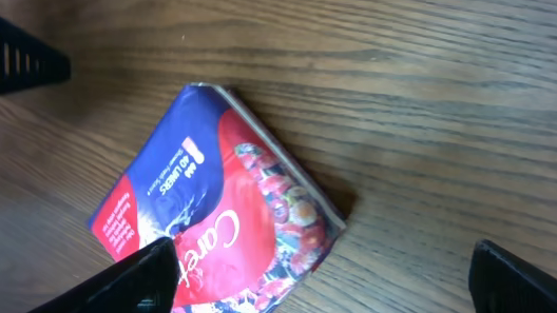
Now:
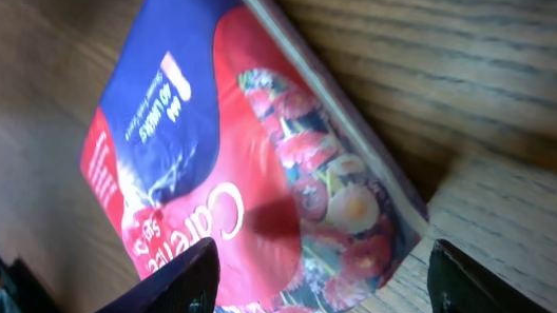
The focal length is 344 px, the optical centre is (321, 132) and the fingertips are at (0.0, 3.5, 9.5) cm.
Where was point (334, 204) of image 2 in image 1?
[293, 212]
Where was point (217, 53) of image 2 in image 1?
[221, 135]
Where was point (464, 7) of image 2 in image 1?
[352, 104]
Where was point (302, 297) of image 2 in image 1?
[277, 273]
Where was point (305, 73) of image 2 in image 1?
[268, 144]
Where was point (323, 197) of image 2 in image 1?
[286, 209]
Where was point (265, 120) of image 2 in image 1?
[251, 170]
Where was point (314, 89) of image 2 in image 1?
[275, 152]
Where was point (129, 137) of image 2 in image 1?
[150, 193]
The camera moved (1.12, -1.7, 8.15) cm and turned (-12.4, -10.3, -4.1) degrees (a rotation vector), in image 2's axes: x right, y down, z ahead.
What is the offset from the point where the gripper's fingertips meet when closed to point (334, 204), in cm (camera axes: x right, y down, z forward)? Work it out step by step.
In image 1: (293, 212)
Lens distortion: small
Without the rotation = (293, 212) rotated by (12.4, 10.3, 4.1) degrees = (352, 136)
Disparity in y = 136 - 204 = -68 px
Pixels from centre = 136 - 132 = 4 px
Depth = (focal length · move down - pixels from centre · move ahead) / disparity = (344 · (-1.7) - 4 · 8.15) / (-68) = (-584.8 - 32.6) / (-68) = -617.4 / (-68) = 9.1 cm
Right of the camera = (x - centre x) · depth / focal length = (334 - 321) · 9.1 / 344 = 0.3 cm
Down from the camera = (y - centre y) · depth / focal length = (204 - 132) · 9.1 / 344 = 1.9 cm
From the fingertips = (right, down, depth) - fingertips = (0.3, 1.9, 9.1) - (0.0, 3.5, 9.5) = (0.3, -1.6, -0.4) cm
If I closed now, would that point be between the fingertips? maybe
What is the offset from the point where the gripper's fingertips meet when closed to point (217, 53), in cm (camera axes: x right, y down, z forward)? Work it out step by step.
In image 1: (221, 135)
Lens distortion: small
Without the rotation = (221, 135) rotated by (12.4, 10.3, 4.1) degrees = (287, 56)
Disparity in x = 287 - 217 = 70 px
Pixels from centre = 287 - 321 = -34 px
Depth = (focal length · move right - pixels from centre · move ahead) / disparity = (344 · 1.12 - (-34) · 8.15) / 70 = (385.28 - (-277.1)) / 70 = 662.38 / 70 = 9.5 cm
Right of the camera = (x - centre x) · depth / focal length = (217 - 321) · 9.5 / 344 = -2.9 cm
Down from the camera = (y - centre y) · depth / focal length = (53 - 132) · 9.5 / 344 = -2.2 cm
From the fingertips = (right, down, depth) - fingertips = (-2.9, -2.2, 9.5) - (0.0, 3.5, 9.5) = (-2.9, -5.7, 0.0) cm
If I closed now, would that point be between the fingertips? no
